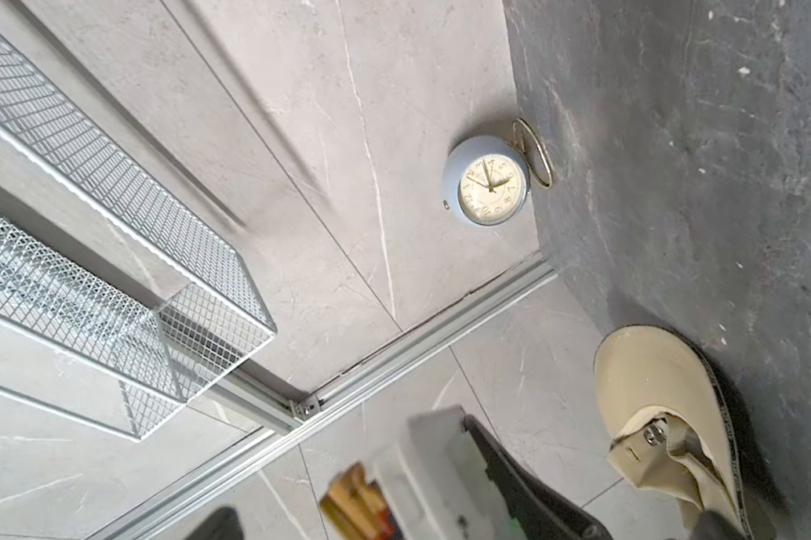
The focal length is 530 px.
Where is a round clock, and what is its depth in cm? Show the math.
Pixel: (486, 174)
Opposite edges: (444, 168), (530, 175)
Size in the image = √((530 - 444)² + (175 - 168)²) = 86 px
Actual size ≈ 8.6 cm
Distance from the camera = focal length × actual size / size in the image = 530 × 8.6 / 86 = 53.0 cm
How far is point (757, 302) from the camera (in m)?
0.306
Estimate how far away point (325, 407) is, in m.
0.754
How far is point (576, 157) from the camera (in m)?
0.445
